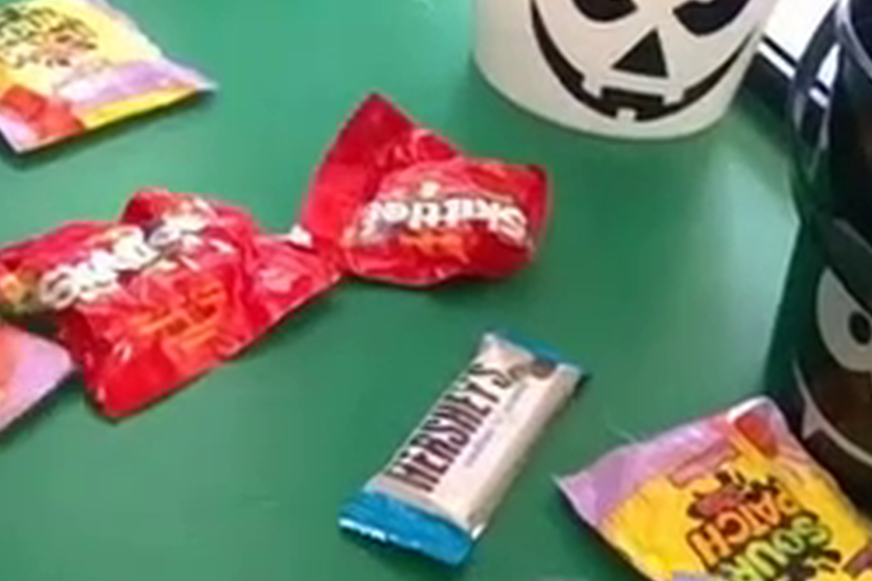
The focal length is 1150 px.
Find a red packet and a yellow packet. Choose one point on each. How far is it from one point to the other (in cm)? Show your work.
Red packet: pixel (421, 218), depth ≈ 36.8 cm
Yellow packet: pixel (719, 505), depth ≈ 30.4 cm
Difference in the image plane ≈ 12.3 cm
Depth difference = 36.8 - 30.4 = 6.4 cm
Total distance = √(difference in the image plane² + depth difference²) = √(12.3² + 6.4²) = 13.9 cm
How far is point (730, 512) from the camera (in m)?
0.304
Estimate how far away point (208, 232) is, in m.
0.347
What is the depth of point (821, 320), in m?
0.308
